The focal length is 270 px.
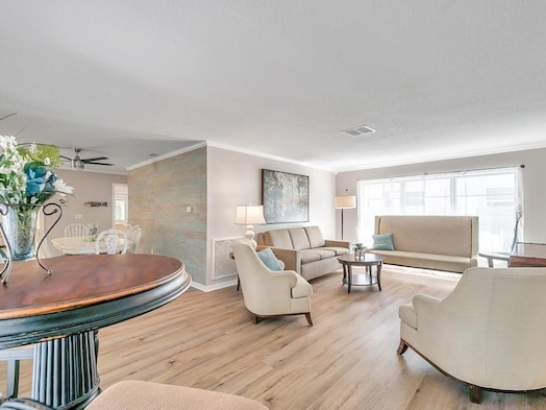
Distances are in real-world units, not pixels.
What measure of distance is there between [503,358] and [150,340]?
270 centimetres

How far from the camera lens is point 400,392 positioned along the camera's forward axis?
1.90 metres

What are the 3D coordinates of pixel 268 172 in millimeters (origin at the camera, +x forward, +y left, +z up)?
(5218, 112, 619)

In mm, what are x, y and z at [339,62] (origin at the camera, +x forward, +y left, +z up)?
(2087, -485, 1068)

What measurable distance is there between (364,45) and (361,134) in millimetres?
2201

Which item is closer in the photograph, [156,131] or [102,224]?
[156,131]

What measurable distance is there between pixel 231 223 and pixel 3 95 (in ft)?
10.3

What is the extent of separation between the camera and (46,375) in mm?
982

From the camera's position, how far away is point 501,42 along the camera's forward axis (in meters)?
1.92

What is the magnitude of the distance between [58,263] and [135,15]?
1419mm

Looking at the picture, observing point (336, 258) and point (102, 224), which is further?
point (102, 224)

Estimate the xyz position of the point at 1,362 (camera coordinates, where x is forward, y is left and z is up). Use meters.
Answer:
(2.06, 2.24, -1.29)

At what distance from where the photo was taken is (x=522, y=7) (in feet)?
5.32

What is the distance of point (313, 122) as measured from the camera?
136 inches

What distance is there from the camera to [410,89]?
2.60 meters

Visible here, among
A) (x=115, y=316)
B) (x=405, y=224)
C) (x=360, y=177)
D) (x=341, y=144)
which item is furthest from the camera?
(x=360, y=177)

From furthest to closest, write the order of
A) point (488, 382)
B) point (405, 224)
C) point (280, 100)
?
1. point (405, 224)
2. point (280, 100)
3. point (488, 382)

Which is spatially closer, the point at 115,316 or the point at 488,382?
the point at 115,316

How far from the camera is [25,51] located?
5.83ft

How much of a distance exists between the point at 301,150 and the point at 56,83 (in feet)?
12.0

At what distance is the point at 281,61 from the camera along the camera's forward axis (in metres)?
2.04

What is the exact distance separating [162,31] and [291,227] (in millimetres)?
4376

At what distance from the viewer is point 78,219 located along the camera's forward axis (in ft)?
20.9
